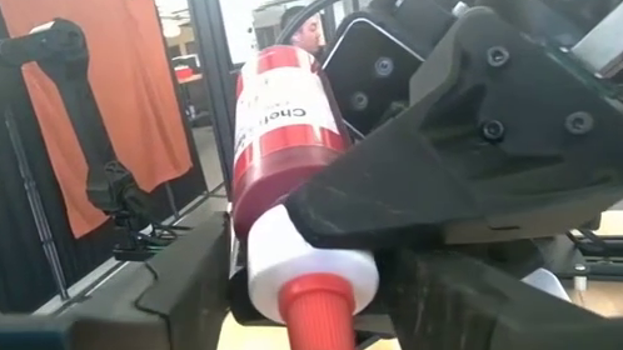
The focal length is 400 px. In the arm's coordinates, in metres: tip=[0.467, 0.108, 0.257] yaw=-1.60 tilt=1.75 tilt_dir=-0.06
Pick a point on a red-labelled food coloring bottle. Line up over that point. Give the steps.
Red-labelled food coloring bottle: pixel (313, 285)
Going straight down, the gripper lands at: (312, 234)
Gap right in the image ~ -0.003 m
Gap up in the image ~ -0.033 m
Image right, in the arm's axes = (cos(yaw), sin(yaw)) = (cos(-1.60), sin(-1.60)) = (-0.029, -1.000)
Image up, in the arm's axes = (-sin(yaw), cos(yaw)) = (1.000, -0.029)
Move = gap right * image right + gap up * image up = -0.003 * (-0.029, -1.000) + (-0.033) * (1.000, -0.029) = (-0.033, 0.004) m
Target = tip + move = (0.467, 0.108) + (-0.033, 0.004) = (0.434, 0.112) m
Distance to move = sqrt((-0.033)**2 + 0.004**2) = 0.033 m
Lined up to begin with (within 0.02 m)? 0.033 >= 0.02, so no
